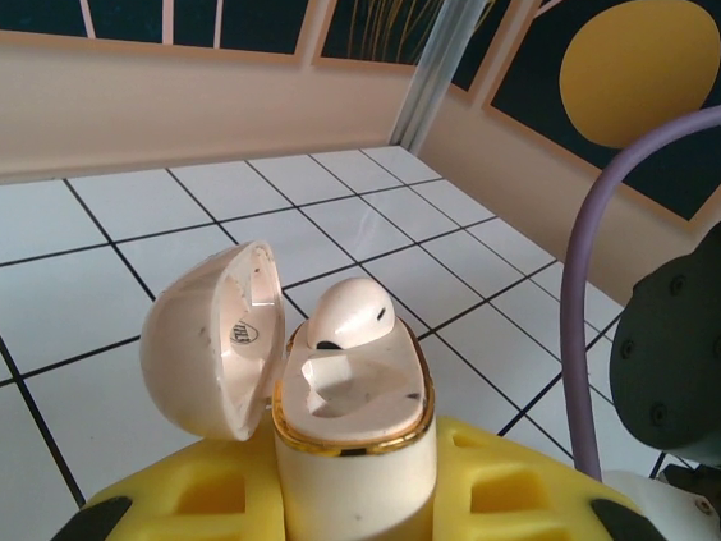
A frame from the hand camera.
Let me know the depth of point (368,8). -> 630 millimeters
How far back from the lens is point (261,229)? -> 489 millimeters
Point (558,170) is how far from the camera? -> 712 millimeters
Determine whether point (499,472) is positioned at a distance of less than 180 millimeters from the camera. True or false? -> True
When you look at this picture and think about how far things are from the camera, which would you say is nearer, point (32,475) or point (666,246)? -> Point (32,475)
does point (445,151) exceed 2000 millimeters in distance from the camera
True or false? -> False
